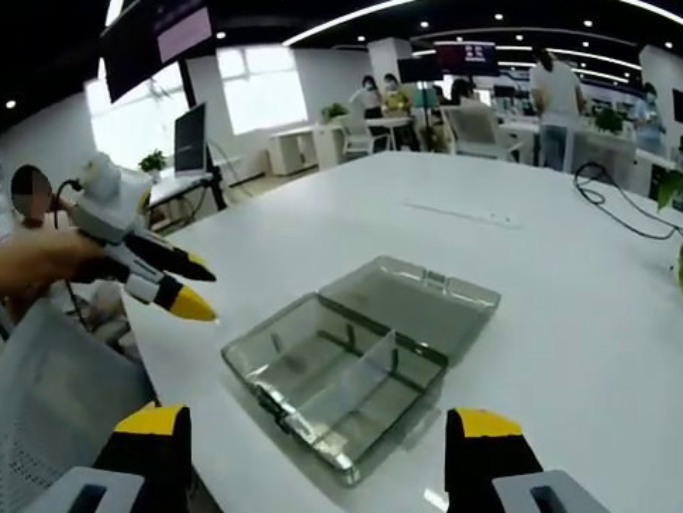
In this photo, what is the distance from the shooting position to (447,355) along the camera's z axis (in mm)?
203

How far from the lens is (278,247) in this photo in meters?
0.528

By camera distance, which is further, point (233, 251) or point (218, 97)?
point (218, 97)

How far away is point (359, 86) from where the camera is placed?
5.779 meters

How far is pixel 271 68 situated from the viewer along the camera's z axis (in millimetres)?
4593

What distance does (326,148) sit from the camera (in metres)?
3.815

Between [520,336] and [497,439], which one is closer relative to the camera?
[497,439]

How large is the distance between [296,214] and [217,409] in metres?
0.498

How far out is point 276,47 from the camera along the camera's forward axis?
4522 mm

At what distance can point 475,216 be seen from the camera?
52.9 cm

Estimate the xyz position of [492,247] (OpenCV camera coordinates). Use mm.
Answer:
(234, -17, 421)

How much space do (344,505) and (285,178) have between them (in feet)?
15.289

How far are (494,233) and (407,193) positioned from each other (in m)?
0.279

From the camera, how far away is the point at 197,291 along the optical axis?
1.415 feet

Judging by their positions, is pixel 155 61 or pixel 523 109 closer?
pixel 155 61

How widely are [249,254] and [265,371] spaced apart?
29.0cm

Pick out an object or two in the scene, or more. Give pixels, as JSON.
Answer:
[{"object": "box", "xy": [333, 378]}]

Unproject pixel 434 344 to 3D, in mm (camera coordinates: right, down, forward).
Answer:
(80, 74, 237)
